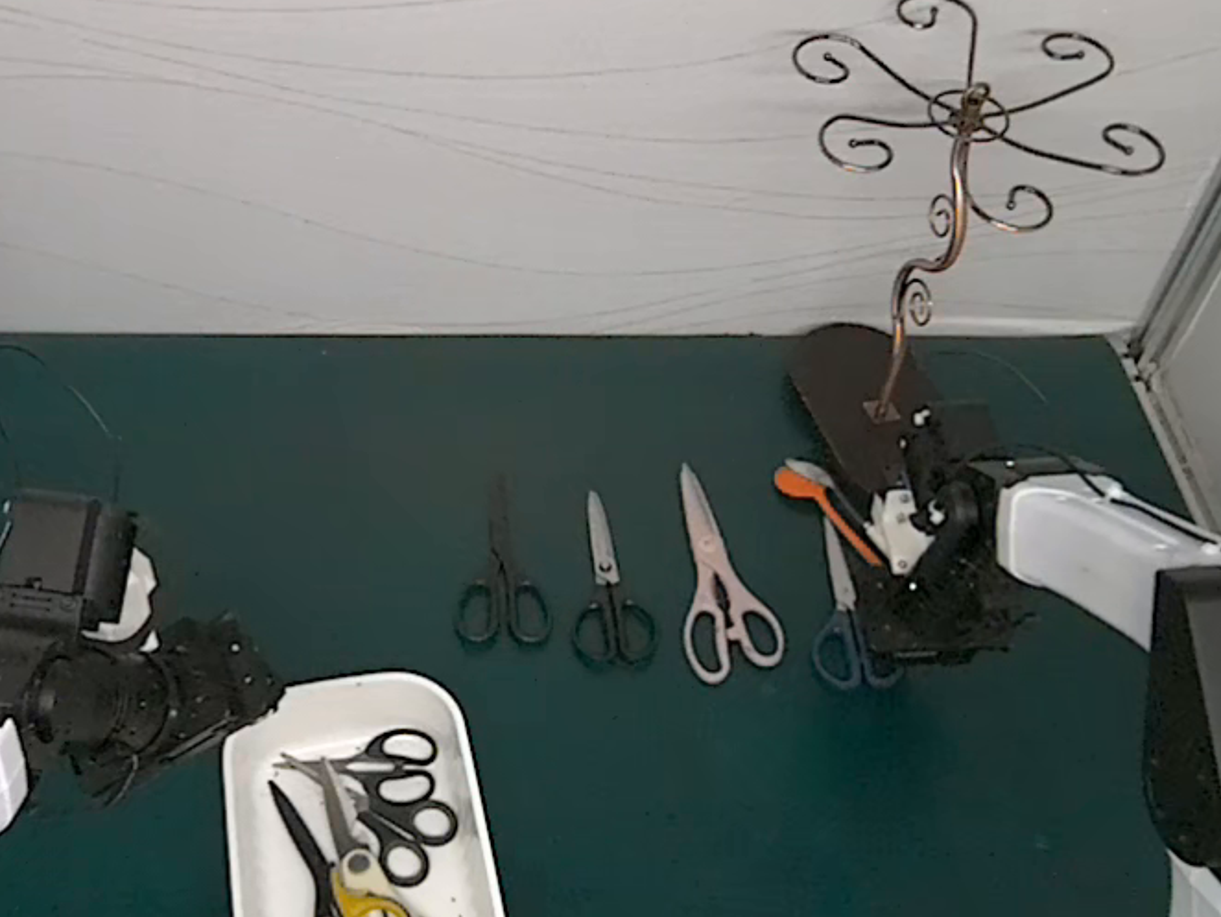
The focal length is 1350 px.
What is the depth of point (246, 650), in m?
0.762
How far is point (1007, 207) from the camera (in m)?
0.868
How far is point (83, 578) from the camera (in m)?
0.666
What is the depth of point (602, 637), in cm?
104.0
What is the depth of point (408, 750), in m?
0.973
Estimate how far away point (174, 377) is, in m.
1.227
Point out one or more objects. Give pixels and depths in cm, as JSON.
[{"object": "pink scissors", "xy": [729, 622], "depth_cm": 104.5}, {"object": "black handled steel scissors", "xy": [616, 628], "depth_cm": 103.3}, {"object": "large black scissors", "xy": [509, 604], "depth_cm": 106.1}, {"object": "brown metal hook stand", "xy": [873, 395], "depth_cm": 116.2}]
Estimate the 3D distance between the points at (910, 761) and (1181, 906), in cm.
38.4
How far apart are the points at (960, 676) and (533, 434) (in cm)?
40.1
